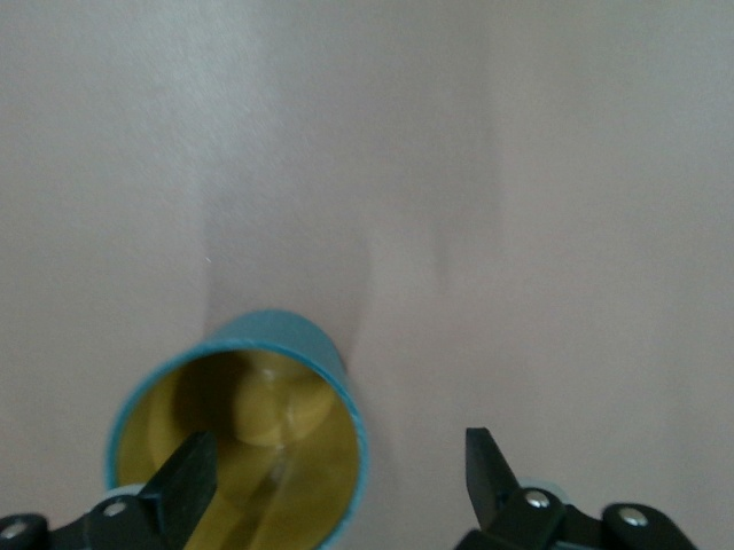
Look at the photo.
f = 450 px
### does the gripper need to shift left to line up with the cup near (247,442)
Yes

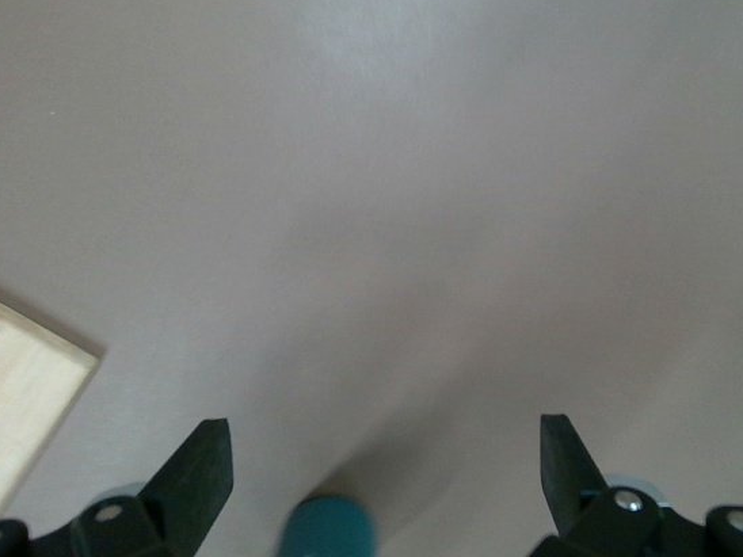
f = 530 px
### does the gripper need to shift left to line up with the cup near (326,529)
Yes

